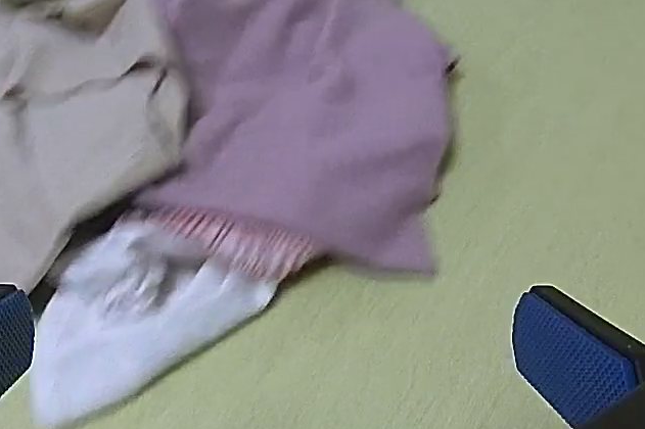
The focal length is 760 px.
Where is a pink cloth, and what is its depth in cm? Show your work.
Pixel: (317, 88)
Opposite edges: (190, 90), (449, 112)
Span in pixels = √((449 - 190)² + (112 - 90)²) = 260 px
Real span ≈ 14.2 cm
Depth = focal length · real span / span in pixels = 760 · 14.2 / 260 = 41.5 cm
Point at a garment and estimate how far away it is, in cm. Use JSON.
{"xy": [141, 295], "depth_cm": 33.7}
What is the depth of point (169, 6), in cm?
45.4
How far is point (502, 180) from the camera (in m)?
0.38
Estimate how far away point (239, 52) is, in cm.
44.5
